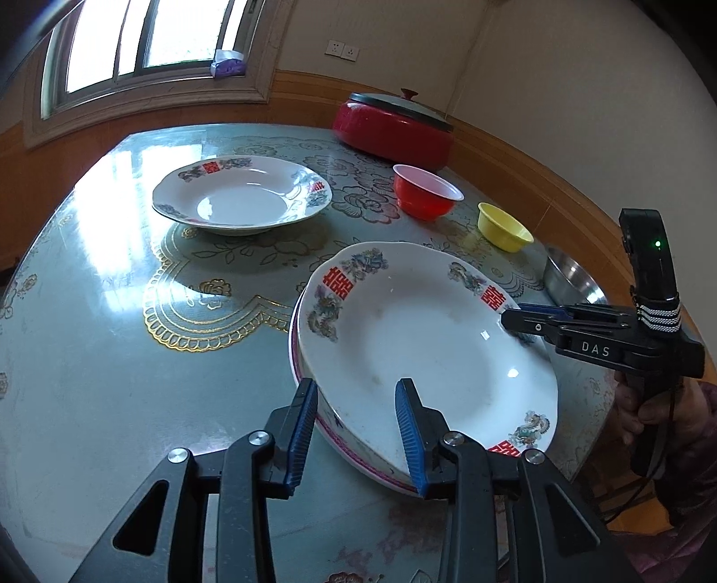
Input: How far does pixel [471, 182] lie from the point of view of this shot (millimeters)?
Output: roughly 1419 millimeters
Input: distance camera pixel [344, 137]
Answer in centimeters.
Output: roughly 58.3 centimeters
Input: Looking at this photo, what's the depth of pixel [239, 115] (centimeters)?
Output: roughly 98.7 centimeters
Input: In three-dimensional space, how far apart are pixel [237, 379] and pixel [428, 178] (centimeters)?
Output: roughly 42.6 centimeters
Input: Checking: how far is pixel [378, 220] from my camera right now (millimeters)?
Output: roughly 354 millimeters
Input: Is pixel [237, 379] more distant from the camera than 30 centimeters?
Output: no
